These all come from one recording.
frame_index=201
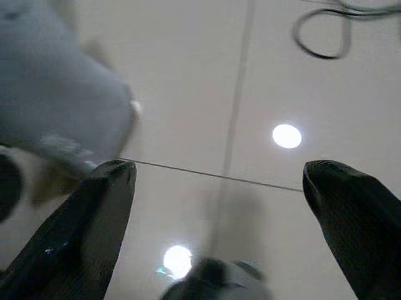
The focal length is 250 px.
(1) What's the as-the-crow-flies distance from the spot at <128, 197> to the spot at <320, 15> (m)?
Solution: Straight line: 0.78 m.
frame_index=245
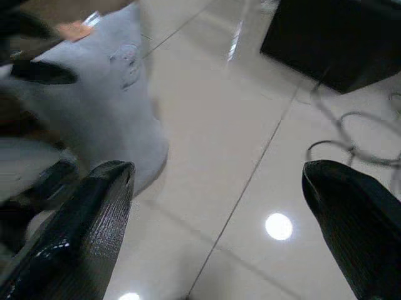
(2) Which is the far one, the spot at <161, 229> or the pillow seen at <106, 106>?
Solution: The spot at <161, 229> is further away.
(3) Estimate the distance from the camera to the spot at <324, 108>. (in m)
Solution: 0.94 m.
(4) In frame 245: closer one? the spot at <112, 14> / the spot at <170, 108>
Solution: The spot at <112, 14> is closer.
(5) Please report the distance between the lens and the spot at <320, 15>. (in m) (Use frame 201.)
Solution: Around 0.68 m.
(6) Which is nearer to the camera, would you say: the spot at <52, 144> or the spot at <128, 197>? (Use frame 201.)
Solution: It's the spot at <128, 197>.
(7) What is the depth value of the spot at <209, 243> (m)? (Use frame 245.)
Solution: Approximately 0.64 m.
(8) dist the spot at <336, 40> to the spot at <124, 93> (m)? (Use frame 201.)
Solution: ~0.56 m
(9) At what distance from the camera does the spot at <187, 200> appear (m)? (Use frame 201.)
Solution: The depth is 0.54 m.
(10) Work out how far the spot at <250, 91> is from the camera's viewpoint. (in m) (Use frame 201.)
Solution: Roughly 0.62 m.
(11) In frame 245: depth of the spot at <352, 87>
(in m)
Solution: That's 0.97 m.
